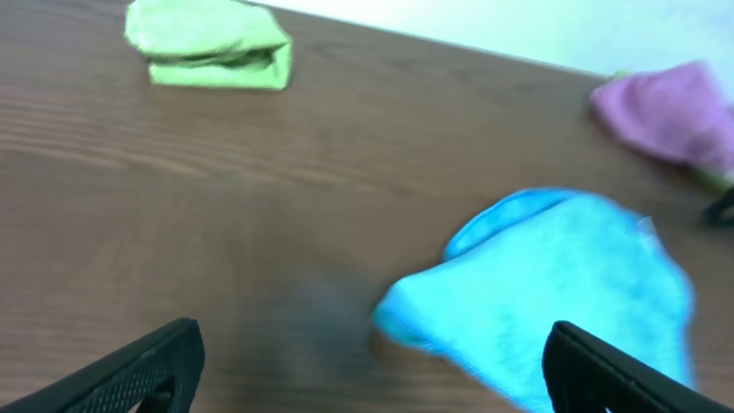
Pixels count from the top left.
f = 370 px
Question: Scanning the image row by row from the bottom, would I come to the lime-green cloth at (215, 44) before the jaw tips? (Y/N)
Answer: N.

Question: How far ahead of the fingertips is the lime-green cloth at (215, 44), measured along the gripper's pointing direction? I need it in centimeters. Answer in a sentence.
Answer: Looking down the gripper's axis, the fingertips are behind the lime-green cloth at (215, 44) by 31 centimeters.

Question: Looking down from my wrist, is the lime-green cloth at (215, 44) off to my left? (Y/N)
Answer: Y

